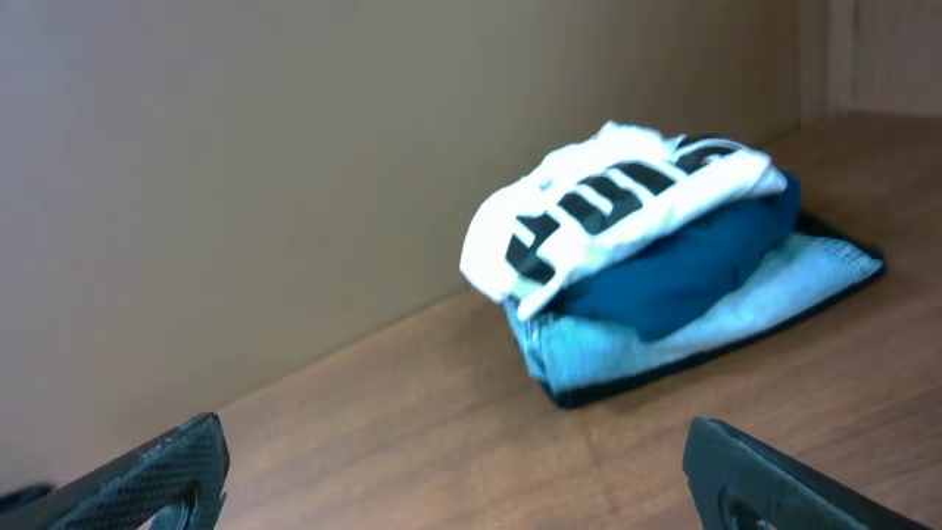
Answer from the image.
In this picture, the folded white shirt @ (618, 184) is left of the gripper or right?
Right

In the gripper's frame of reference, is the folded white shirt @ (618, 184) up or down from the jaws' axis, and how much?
2.6 cm down

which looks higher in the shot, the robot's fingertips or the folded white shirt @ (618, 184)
The folded white shirt @ (618, 184)

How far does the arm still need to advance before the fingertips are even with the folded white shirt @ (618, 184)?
28.6 cm

